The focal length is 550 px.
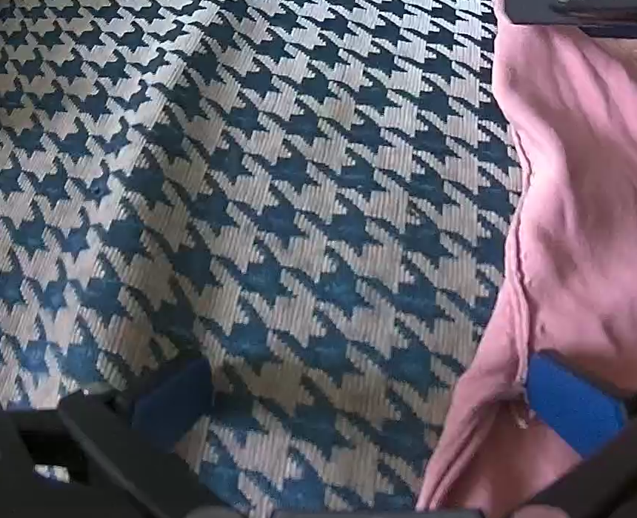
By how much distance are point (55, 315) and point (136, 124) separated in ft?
0.264

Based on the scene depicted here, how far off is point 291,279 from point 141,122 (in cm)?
8.6

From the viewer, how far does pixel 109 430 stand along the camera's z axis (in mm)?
84

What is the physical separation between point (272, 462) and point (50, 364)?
0.243ft

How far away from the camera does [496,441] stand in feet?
0.456

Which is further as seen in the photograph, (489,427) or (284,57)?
(284,57)

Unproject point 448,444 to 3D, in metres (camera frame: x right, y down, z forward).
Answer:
(0.033, 0.049, 0.138)

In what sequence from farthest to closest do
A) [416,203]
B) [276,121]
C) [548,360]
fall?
1. [276,121]
2. [416,203]
3. [548,360]

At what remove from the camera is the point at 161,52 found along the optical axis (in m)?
0.230

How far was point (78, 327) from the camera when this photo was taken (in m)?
0.160

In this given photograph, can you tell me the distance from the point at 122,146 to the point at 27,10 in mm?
150

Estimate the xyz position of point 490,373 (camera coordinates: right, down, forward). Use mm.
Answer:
(47, 32, 147)

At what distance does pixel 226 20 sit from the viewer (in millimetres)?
240

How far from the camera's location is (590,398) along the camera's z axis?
105mm

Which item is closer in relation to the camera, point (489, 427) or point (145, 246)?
point (489, 427)

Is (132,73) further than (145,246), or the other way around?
(132,73)

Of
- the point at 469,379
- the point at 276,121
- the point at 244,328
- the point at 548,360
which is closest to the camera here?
the point at 548,360

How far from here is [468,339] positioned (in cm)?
16.7

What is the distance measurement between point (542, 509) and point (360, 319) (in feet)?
0.368

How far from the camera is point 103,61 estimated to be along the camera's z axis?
237mm

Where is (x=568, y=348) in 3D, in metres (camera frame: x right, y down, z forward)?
(0.070, 0.026, 0.146)

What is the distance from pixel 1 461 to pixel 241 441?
0.292 feet

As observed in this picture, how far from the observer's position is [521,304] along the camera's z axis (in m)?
0.154
